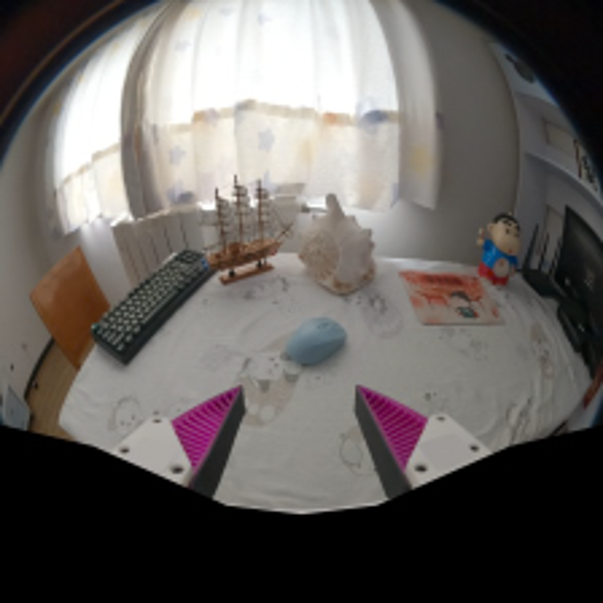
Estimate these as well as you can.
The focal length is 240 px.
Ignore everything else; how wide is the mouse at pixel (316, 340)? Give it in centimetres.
8.3 centimetres

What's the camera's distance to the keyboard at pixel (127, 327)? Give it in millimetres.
338 millimetres

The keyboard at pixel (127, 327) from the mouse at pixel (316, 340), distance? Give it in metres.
0.337 metres

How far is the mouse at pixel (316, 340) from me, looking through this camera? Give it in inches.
13.5 inches

